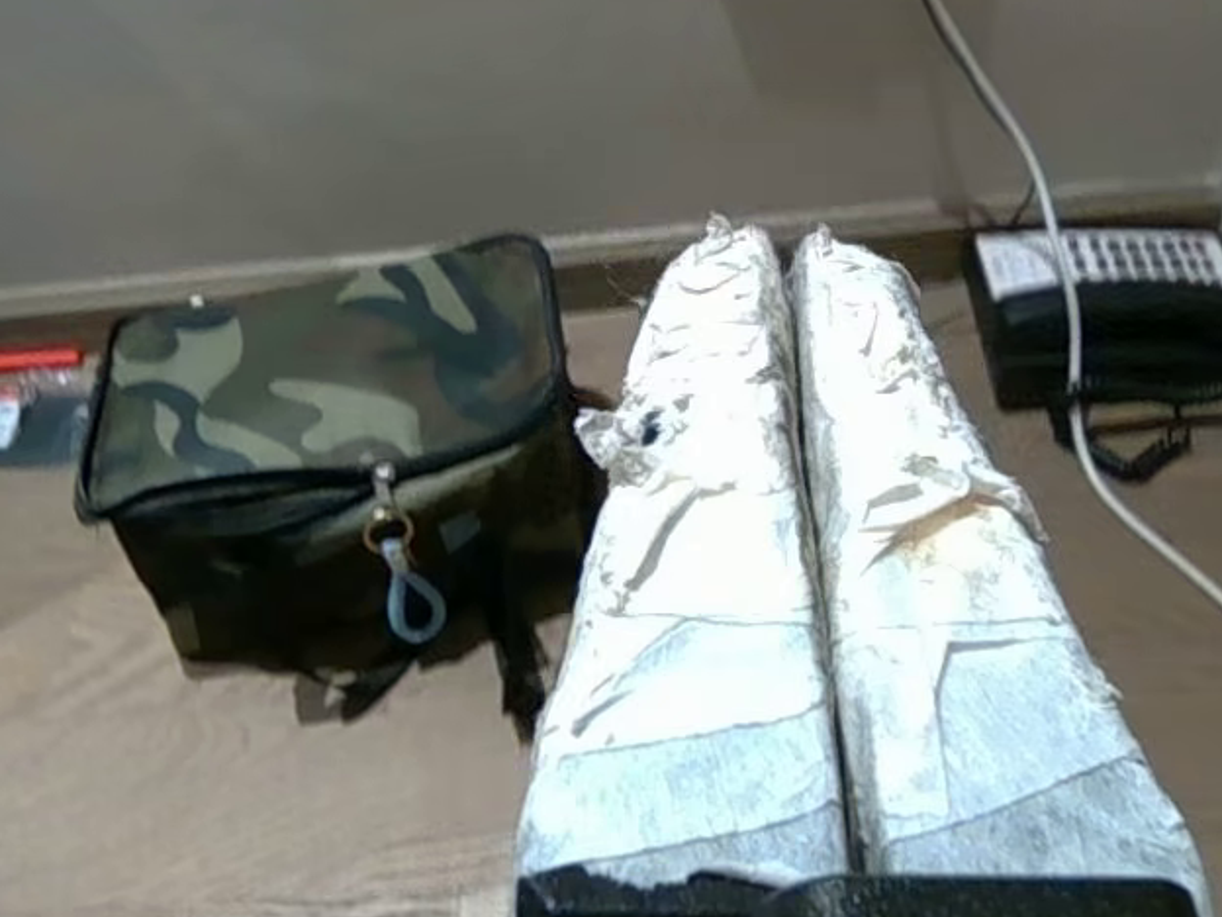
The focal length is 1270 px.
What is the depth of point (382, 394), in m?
0.809
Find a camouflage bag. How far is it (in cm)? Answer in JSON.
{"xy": [333, 471], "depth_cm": 77.2}
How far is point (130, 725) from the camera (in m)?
0.856
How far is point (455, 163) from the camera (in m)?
1.001
